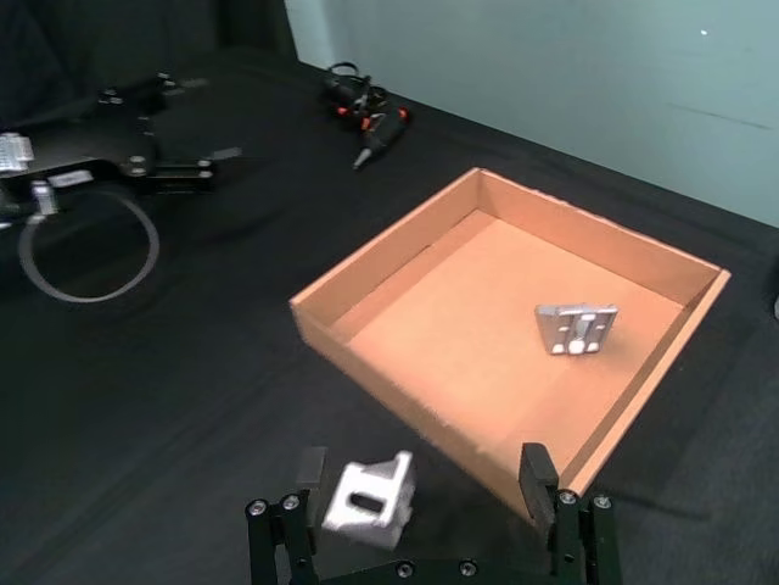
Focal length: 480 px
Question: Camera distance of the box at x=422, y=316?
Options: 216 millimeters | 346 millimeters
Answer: 346 millimeters

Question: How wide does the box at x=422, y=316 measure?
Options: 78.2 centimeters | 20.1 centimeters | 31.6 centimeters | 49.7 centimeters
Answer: 20.1 centimeters

